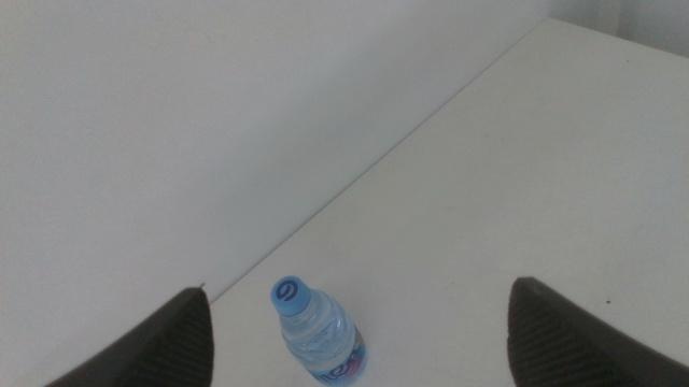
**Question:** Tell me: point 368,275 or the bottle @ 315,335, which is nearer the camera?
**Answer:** the bottle @ 315,335

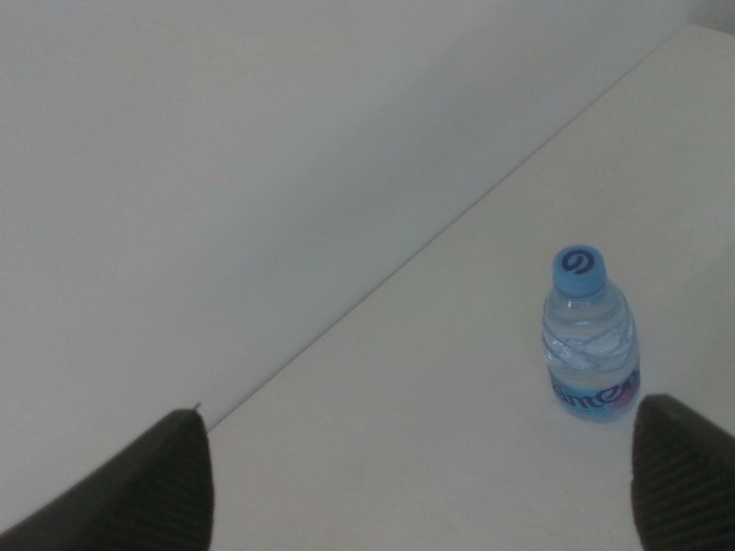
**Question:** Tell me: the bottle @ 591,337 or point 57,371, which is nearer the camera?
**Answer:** the bottle @ 591,337

